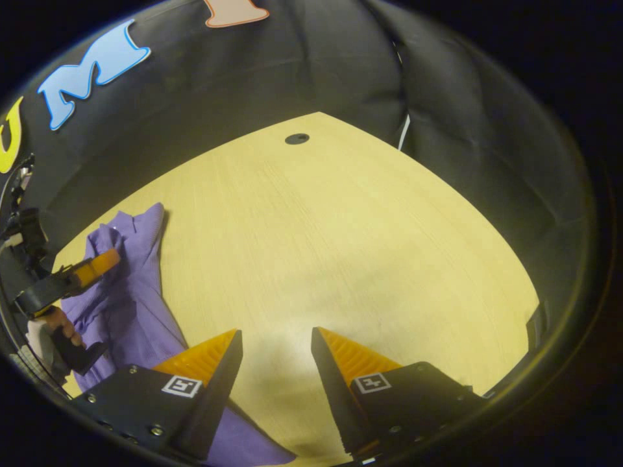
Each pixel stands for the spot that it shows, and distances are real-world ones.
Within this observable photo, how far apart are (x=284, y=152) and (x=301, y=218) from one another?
0.205m

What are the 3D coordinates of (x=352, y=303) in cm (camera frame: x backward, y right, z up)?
(-19.9, 4.4, -7.9)

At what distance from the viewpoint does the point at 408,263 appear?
21.4cm

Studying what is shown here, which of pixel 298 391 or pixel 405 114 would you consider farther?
pixel 405 114

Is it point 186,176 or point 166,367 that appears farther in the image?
point 186,176

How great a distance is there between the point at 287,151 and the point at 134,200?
0.430 metres

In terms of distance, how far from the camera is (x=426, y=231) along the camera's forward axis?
234 mm

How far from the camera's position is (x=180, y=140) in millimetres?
402

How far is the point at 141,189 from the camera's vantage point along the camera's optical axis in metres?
0.433

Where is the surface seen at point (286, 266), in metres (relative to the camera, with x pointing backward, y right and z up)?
(-0.236, -0.028, -0.044)

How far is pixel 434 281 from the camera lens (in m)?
0.195

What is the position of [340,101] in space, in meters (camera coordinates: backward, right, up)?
(-0.500, 0.107, 0.442)

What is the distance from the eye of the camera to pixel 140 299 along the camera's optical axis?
0.199 meters

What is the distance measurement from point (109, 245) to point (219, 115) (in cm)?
42.1

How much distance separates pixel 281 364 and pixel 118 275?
31.0 cm

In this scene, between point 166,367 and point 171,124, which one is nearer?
point 166,367

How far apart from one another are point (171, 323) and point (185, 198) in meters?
0.280

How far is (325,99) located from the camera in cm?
48.5

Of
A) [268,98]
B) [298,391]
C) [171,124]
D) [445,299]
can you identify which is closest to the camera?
[298,391]

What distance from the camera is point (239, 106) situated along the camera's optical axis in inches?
16.11

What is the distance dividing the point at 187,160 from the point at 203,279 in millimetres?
416

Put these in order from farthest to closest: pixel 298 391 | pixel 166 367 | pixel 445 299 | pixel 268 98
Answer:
pixel 268 98
pixel 445 299
pixel 298 391
pixel 166 367

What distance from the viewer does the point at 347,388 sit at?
0.220 feet
